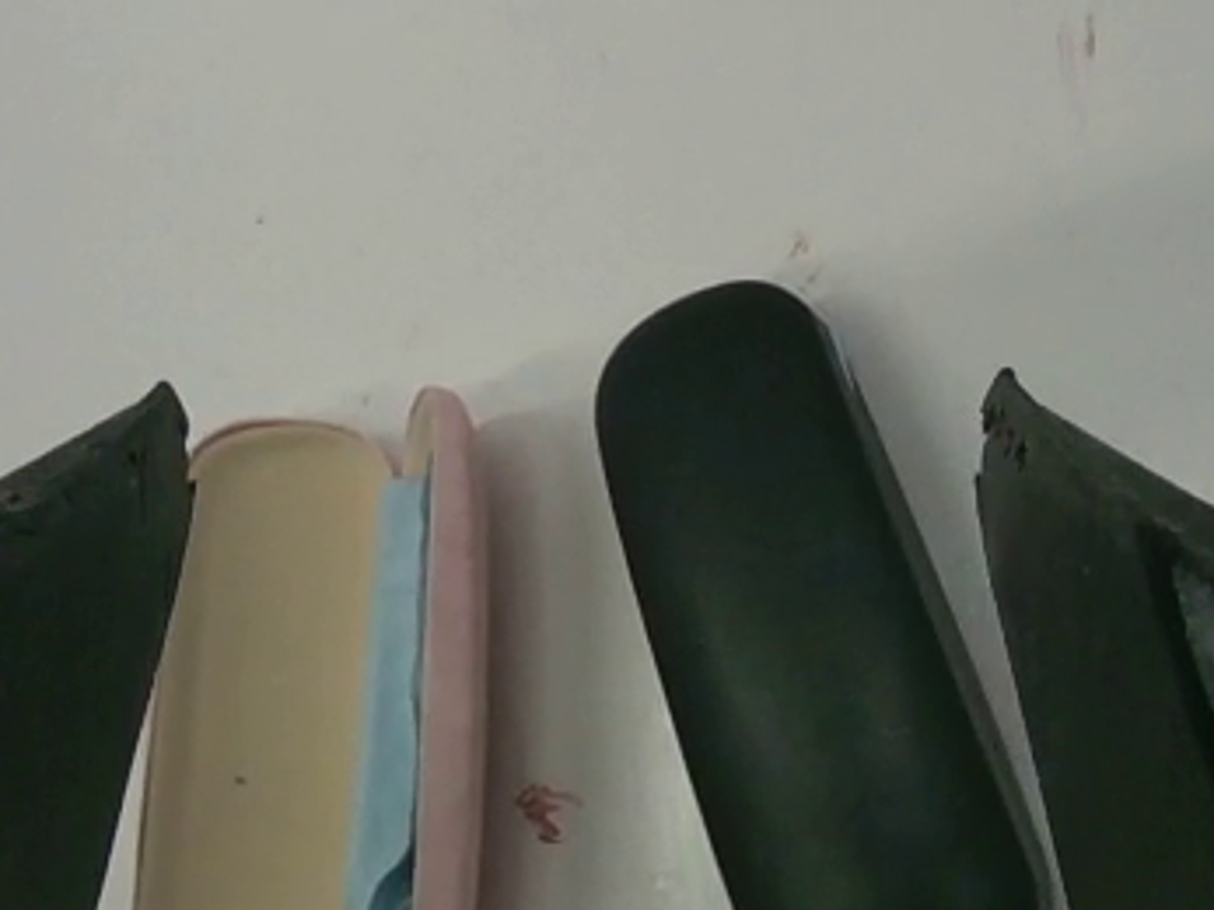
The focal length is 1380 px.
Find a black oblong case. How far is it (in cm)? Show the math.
Location: (841, 743)
Opposite edges: (672, 713), (949, 616)
Apparent span = √((949 - 672)² + (713 - 616)²) = 293 px
Actual span ≈ 6.1 cm
Depth = focal length · actual span / apparent span = 1380 · 6.1 / 293 = 28.7 cm
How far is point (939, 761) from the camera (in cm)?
25.8
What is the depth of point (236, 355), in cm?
44.4
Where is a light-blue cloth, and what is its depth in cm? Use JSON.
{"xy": [383, 862], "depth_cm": 31.9}
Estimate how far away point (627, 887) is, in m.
0.317
